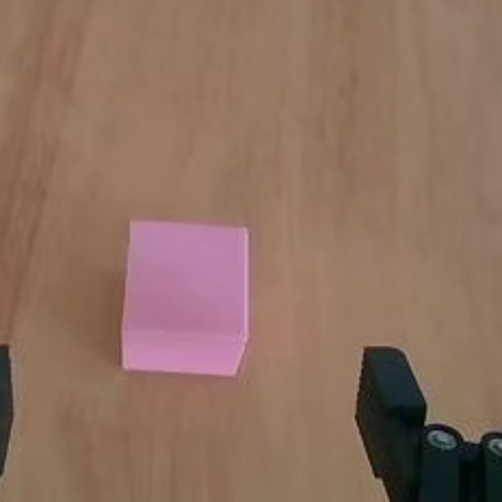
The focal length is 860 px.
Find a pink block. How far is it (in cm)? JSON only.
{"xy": [185, 323], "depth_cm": 20.4}
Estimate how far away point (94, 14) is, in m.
0.296
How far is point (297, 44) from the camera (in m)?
0.288
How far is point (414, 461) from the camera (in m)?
0.142
